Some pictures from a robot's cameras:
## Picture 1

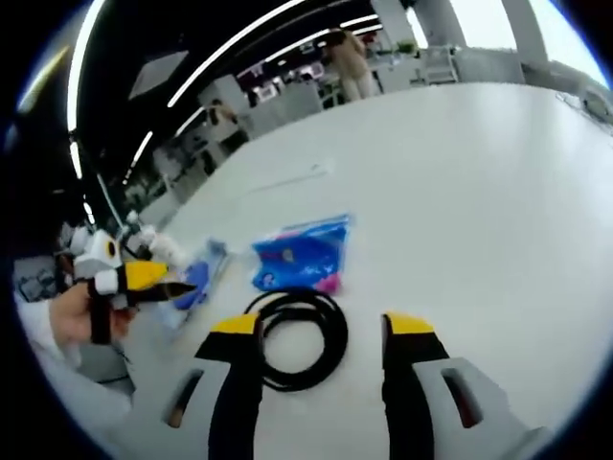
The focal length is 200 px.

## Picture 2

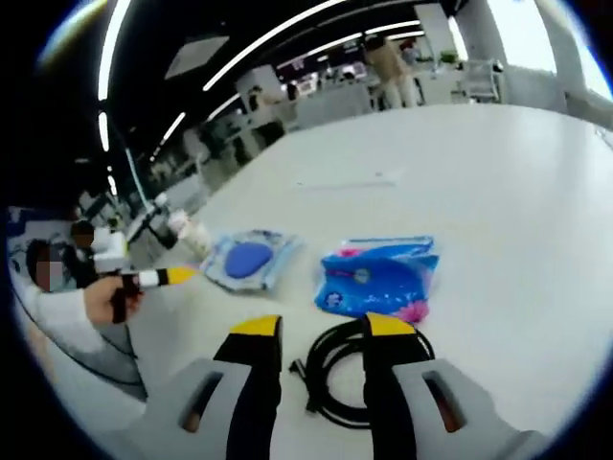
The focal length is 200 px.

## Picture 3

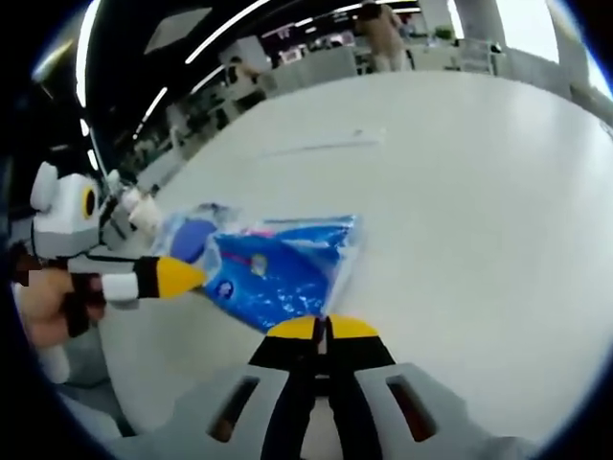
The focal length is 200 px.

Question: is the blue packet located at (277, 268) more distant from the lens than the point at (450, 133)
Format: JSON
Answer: {"result": false}

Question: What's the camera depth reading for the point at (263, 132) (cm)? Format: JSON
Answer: {"result_cm": 47.7}

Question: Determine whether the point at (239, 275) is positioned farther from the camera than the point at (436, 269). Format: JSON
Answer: {"result": true}

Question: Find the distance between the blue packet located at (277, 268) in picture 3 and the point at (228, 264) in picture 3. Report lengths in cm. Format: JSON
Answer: {"result_cm": 5.5}

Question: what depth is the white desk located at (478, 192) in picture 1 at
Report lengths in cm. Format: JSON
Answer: {"result_cm": 20.3}

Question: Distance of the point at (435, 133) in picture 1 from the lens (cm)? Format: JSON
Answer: {"result_cm": 33.8}

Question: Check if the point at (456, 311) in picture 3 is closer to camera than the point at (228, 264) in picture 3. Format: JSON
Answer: {"result": true}

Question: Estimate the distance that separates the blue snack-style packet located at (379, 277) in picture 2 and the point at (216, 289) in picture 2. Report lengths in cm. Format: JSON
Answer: {"result_cm": 27.9}

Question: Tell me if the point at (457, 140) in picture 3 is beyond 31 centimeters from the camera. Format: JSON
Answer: {"result": false}

